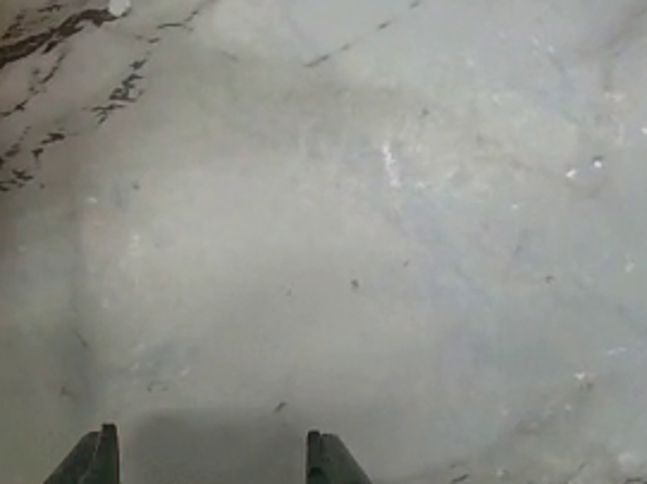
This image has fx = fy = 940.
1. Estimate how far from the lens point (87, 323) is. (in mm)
~158 millimeters
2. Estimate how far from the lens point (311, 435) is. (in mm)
~148 millimeters
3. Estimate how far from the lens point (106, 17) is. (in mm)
~160 millimeters
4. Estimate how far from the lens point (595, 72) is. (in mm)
~160 millimeters
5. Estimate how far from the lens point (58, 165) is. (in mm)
~159 millimeters
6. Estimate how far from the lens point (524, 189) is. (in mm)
~159 millimeters
